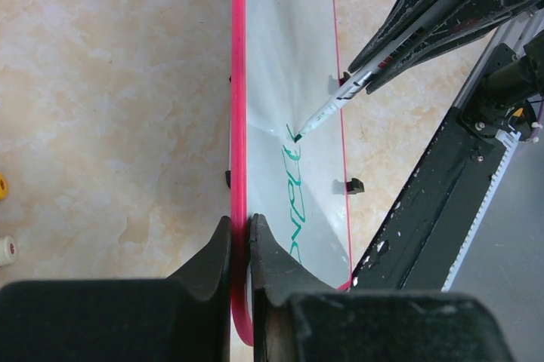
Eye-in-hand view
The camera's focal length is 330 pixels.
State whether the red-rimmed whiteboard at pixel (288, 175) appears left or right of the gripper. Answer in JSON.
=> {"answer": "right"}
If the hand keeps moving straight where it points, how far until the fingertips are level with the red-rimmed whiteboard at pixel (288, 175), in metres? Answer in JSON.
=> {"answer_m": 0.057}
